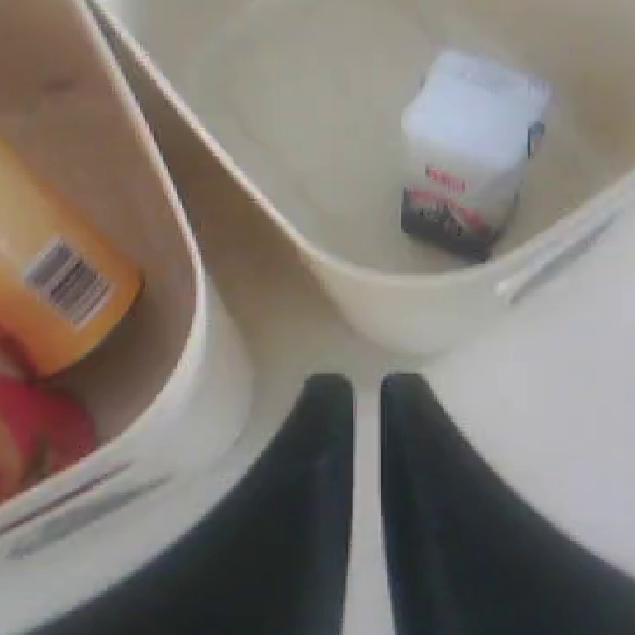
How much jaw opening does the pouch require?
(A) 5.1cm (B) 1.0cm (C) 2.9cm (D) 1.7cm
A
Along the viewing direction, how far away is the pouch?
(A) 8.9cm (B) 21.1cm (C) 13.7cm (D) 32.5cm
D
